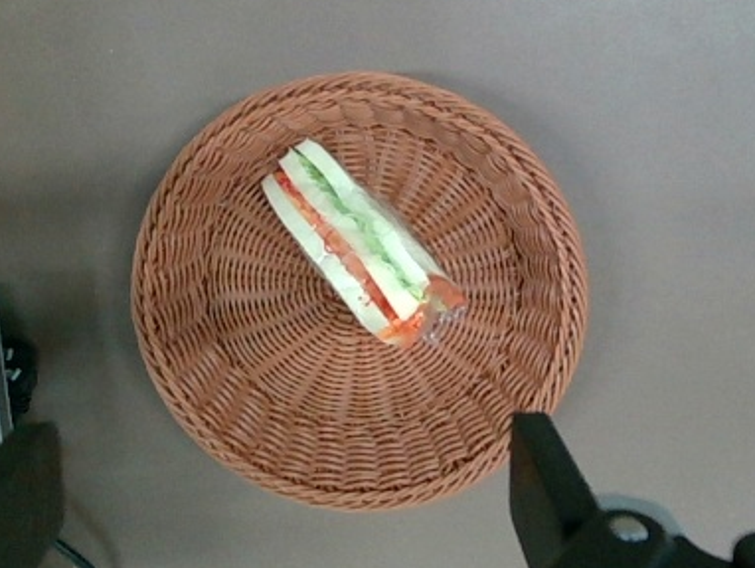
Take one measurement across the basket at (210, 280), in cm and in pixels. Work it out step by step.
Physical size ≈ 29.3 cm
Opposite edges: (201, 447), (514, 133)
Size in pixels = √((514 - 201)² + (447 - 133)²) = 443 px
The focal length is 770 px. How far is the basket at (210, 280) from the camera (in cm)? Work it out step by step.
Distance = focal length × physical size / size in pixels = 770 × 29.3 / 443 = 50.9 cm
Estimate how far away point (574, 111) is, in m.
0.524
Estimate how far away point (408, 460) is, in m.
0.531
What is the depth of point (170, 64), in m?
0.524
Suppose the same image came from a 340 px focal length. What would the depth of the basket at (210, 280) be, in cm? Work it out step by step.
Distance = focal length × physical size / size in pixels = 340 × 29.3 / 443 = 22.5 cm
